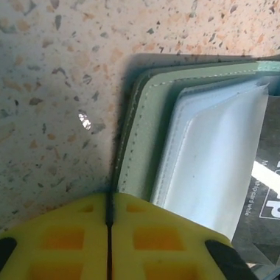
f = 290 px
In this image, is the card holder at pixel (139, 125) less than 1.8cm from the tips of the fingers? no
